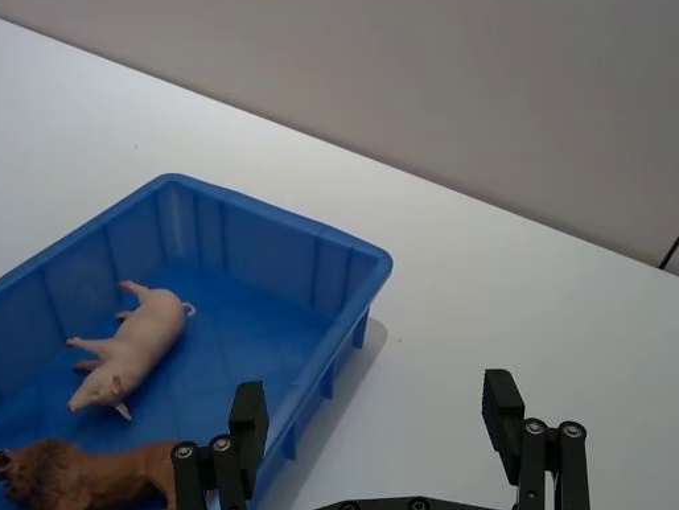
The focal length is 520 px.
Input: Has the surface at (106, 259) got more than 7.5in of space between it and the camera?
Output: Yes.
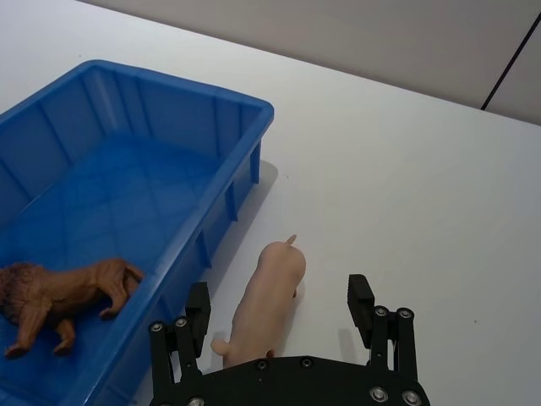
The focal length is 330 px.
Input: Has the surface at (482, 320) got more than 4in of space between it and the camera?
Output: Yes.
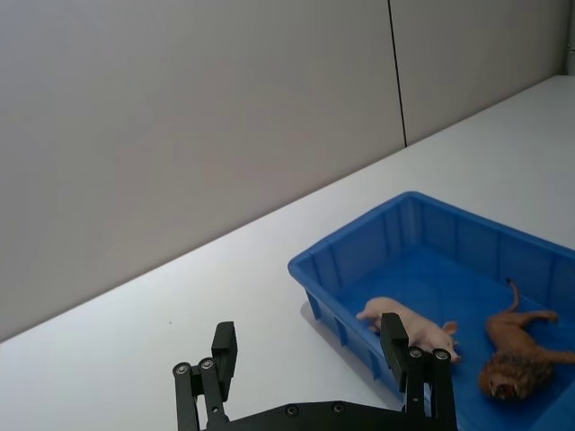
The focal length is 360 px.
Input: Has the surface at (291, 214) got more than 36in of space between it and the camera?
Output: No.
